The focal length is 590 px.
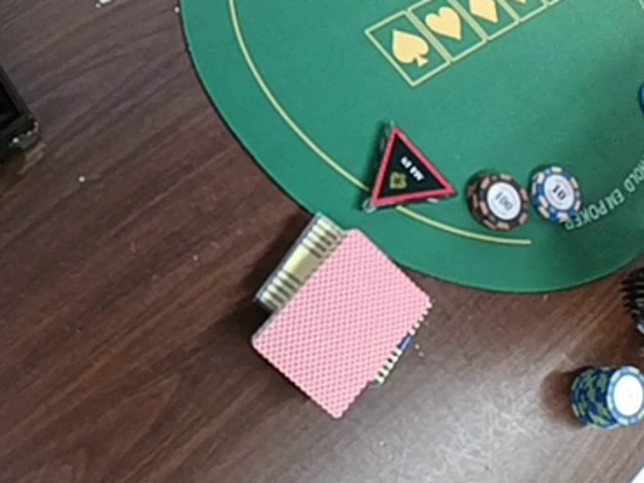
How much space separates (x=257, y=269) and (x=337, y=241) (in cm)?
5.3

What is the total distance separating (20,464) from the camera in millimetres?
299

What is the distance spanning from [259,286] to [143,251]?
0.244 ft

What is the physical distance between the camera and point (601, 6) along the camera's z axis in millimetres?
498

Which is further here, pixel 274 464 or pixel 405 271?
pixel 405 271

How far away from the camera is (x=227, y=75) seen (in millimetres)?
389

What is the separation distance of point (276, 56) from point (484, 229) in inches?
7.45

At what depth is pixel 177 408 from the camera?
1.079 feet

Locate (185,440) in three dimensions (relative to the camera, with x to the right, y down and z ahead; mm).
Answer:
(-81, 116, 325)

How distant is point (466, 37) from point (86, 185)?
307mm

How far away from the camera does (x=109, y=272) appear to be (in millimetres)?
341

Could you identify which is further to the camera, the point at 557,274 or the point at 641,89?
the point at 641,89

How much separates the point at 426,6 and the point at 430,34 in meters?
0.028

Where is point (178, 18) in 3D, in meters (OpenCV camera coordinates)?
(-0.102, -0.162, 0.395)

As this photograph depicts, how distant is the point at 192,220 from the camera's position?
360 mm

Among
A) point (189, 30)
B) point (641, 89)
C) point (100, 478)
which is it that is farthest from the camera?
point (641, 89)

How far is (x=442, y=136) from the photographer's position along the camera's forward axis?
413 mm

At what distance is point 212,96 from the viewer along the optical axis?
38.3cm

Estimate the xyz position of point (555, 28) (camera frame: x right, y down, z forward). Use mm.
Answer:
(205, -193, 472)

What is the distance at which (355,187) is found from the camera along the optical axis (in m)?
0.388

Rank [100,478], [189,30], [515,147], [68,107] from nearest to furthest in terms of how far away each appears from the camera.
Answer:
[100,478], [68,107], [189,30], [515,147]

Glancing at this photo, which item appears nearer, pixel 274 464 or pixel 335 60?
pixel 274 464

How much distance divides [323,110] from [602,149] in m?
0.237
